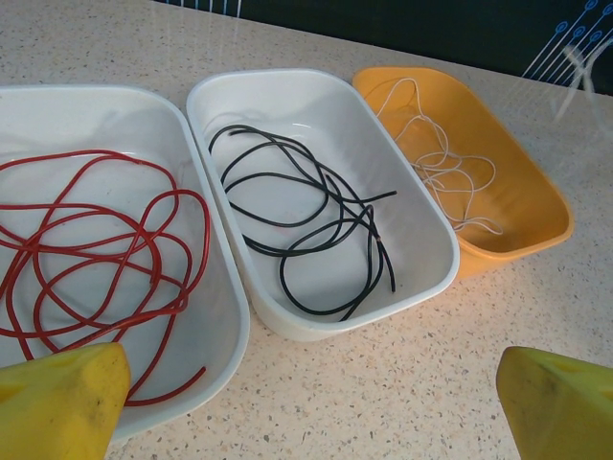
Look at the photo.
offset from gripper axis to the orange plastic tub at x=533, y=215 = right 22.7cm, down 8.7cm
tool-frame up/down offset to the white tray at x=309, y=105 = up 1.2cm
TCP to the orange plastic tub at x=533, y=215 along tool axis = 28.3cm
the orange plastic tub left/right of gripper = right
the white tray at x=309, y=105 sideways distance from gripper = left 0.4cm
